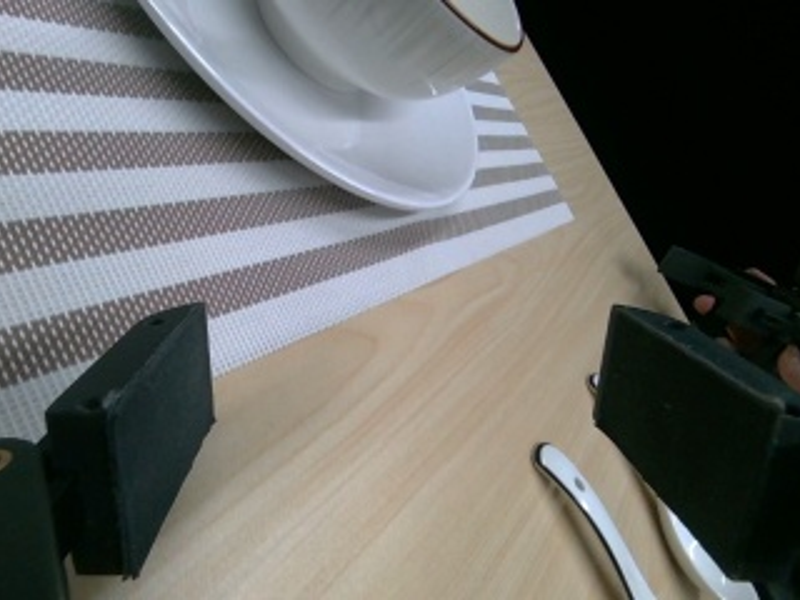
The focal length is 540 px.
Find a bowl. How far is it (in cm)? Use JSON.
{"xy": [396, 48], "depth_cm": 17.3}
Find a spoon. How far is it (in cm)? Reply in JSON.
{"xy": [551, 458], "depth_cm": 22.3}
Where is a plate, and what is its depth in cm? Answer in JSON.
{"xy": [391, 148], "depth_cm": 23.1}
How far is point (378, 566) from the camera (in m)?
0.15
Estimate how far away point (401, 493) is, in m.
0.16
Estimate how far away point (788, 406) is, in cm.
6.5
